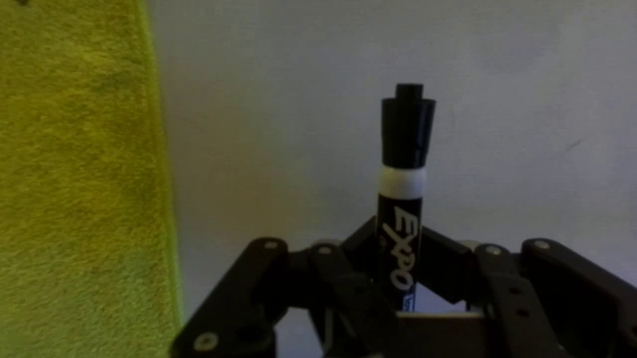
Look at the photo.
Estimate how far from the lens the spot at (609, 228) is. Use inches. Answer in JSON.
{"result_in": 7.1}
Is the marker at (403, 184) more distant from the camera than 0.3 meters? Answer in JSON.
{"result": false}
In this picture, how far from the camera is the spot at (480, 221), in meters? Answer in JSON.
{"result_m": 0.182}
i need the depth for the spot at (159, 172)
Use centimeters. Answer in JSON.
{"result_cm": 18.3}
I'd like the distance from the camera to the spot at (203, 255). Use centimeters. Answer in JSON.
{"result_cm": 19.2}
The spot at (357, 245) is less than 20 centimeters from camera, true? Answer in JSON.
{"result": true}
